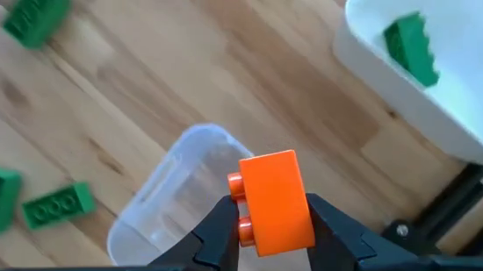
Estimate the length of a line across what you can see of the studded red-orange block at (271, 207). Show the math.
Actual size ≈ 3.2 cm
Edge pixels: (261, 156), (280, 252)
Size in the image = √((280 − 261)² + (252 − 156)²) = 98 px
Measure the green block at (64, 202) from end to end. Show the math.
Actual size ≈ 7.0 cm
Edge pixels: (24, 216), (91, 194)
Size in the image = √((91 − 24)² + (216 − 194)²) = 71 px
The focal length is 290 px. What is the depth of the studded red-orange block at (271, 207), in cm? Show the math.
Depth = focal length × actual size ÷ size in the image = 290 × 3.2 ÷ 98 = 9.5 cm
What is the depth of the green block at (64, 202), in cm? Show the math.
Depth = focal length × actual size ÷ size in the image = 290 × 7.0 ÷ 71 = 28.6 cm
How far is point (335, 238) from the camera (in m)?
0.072
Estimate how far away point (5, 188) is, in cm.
29.3
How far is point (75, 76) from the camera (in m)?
0.300
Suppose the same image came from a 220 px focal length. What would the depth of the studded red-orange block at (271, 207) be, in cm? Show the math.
Depth = focal length × actual size ÷ size in the image = 220 × 3.2 ÷ 98 = 7.2 cm
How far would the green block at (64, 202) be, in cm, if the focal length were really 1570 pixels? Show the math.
Depth = focal length × actual size ÷ size in the image = 1570 × 7.0 ÷ 71 = 154.8 cm
